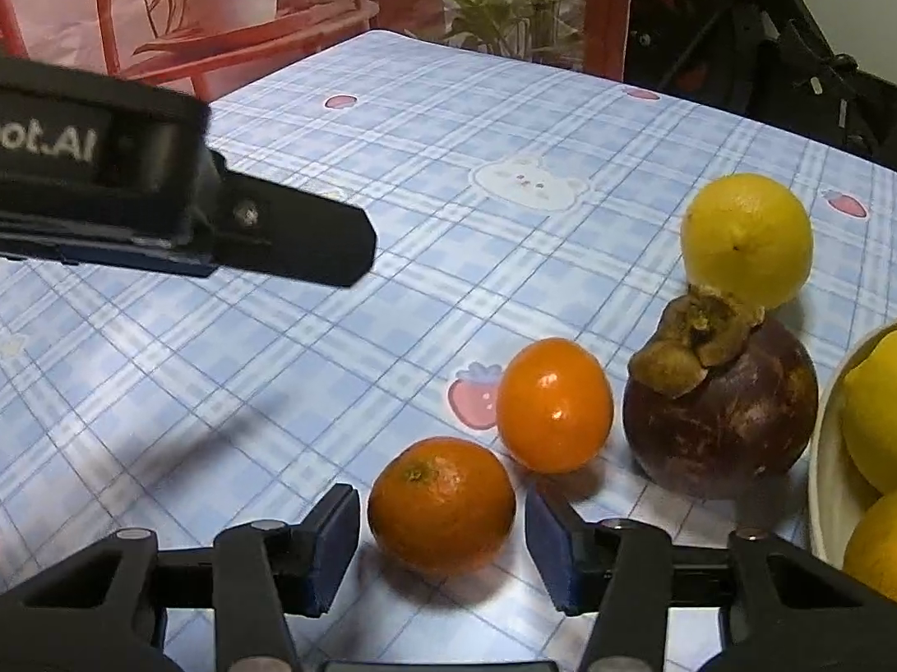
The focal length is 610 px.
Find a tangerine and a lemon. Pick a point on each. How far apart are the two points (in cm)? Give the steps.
Tangerine: pixel (554, 392), depth ≈ 17.0 cm
Lemon: pixel (746, 232), depth ≈ 19.4 cm
Offset across the image ≈ 9.3 cm
Depth offset = 19.4 − 17.0 = 2.4 cm
Straight-line distance = √(offset across the image² + depth offset²) = √(9.3² + 2.4²) = 9.6 cm
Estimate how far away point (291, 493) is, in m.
0.191
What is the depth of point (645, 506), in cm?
17.5
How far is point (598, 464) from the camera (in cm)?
18.8
